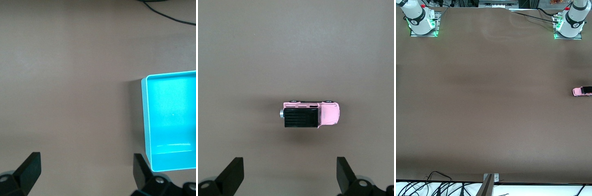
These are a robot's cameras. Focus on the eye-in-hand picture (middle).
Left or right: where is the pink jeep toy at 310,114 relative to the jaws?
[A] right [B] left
[A] right
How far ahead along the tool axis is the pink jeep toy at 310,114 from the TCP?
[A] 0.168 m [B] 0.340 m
[A] 0.168 m
